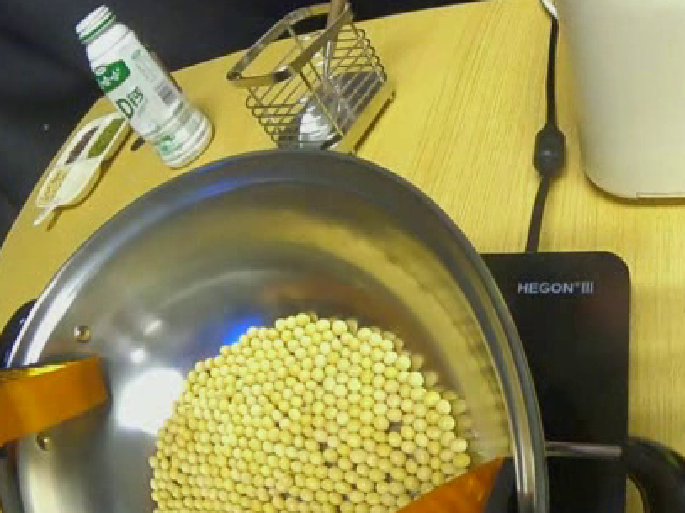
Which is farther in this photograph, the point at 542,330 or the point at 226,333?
the point at 226,333

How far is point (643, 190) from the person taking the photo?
0.256 metres

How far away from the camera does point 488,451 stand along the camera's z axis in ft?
0.533

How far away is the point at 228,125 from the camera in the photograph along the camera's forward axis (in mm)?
577

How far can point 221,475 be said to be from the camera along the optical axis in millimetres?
228

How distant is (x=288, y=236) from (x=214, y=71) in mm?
562

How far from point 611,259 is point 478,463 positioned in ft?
0.383

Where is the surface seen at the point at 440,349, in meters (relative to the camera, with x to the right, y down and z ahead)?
(0.034, 0.038, 0.191)

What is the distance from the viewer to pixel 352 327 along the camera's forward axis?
23.2cm

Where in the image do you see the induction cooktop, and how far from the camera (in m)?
(564, 328), 0.207 m

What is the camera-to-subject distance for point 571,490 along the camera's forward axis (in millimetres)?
169

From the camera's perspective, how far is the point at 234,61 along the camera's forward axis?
68.9 cm

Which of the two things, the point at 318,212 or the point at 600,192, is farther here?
the point at 600,192

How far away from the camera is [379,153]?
0.421 m

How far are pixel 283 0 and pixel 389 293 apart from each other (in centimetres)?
66.8

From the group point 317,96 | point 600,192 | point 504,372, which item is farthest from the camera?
point 317,96

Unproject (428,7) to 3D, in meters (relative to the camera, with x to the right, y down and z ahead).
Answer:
(0.085, -0.372, 0.650)

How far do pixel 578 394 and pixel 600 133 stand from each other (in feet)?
0.493
